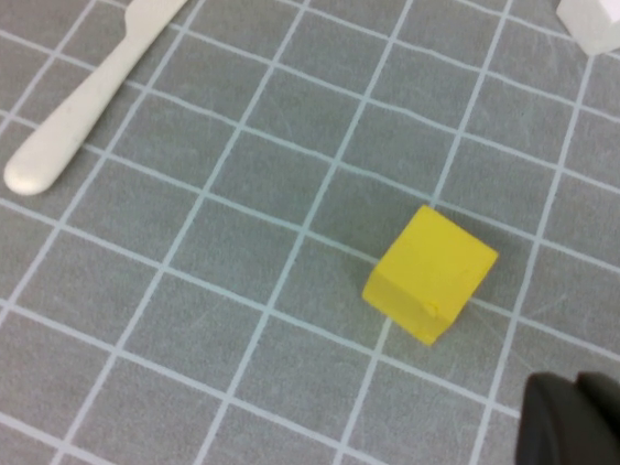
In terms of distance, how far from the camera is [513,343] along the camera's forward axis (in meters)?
0.27

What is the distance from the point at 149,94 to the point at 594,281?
0.692ft

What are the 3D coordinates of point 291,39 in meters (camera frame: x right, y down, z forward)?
(-0.009, -0.093, 0.324)

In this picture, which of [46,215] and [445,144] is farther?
[445,144]

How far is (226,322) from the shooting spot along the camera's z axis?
264 mm

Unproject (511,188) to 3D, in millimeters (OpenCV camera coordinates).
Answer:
(90, -19, 300)

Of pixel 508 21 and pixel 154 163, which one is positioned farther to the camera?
pixel 508 21

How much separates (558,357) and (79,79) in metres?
0.24

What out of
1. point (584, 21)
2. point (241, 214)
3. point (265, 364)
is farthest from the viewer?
point (584, 21)

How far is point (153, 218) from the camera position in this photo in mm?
280

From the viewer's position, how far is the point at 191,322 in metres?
0.26

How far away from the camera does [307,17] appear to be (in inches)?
13.00

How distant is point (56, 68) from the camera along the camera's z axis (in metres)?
0.31

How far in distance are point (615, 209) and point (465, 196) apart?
2.63 inches

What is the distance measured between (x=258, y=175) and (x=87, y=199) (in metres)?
0.07

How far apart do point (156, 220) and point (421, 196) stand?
4.50 inches

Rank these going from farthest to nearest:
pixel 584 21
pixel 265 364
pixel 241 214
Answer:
pixel 584 21 → pixel 241 214 → pixel 265 364

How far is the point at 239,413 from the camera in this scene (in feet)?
0.82

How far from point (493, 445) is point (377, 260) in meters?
0.08

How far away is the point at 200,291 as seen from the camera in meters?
0.27

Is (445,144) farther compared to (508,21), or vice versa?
(508,21)

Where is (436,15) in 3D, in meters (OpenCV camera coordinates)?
(0.063, -0.108, 0.337)

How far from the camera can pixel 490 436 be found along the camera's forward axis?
0.25 meters
